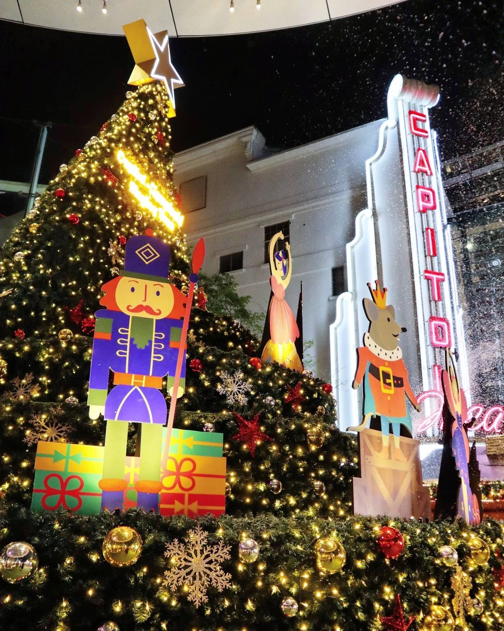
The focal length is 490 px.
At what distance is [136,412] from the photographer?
12.5 feet

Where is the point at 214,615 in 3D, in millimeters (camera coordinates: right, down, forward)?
(-218, 1738, 2865)

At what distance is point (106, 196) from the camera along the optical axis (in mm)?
7543

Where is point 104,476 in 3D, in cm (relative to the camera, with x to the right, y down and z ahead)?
(-108, 118, 362)

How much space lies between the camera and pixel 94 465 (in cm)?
388

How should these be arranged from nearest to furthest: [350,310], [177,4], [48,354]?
[48,354] → [177,4] → [350,310]

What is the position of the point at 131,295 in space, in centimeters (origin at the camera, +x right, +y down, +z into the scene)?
(-99, -16, 408)

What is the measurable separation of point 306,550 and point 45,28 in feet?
40.1

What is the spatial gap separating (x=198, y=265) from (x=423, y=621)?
302 cm

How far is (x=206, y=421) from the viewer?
16.8 ft

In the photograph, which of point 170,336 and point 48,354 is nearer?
point 170,336

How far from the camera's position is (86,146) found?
7855 millimetres

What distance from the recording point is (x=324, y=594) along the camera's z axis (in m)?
3.06

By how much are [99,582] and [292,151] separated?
47.5 feet

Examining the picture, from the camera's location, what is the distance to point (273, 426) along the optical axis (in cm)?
541

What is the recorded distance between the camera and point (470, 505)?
15.3ft

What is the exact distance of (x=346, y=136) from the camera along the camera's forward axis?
14875mm

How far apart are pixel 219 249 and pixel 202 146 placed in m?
3.86

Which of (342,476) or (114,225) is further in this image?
(114,225)

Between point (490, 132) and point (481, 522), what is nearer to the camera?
point (481, 522)

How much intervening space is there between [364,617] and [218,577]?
1.02m

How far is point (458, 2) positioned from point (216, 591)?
13276 mm

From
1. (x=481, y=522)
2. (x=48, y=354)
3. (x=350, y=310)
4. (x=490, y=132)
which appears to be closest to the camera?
(x=481, y=522)
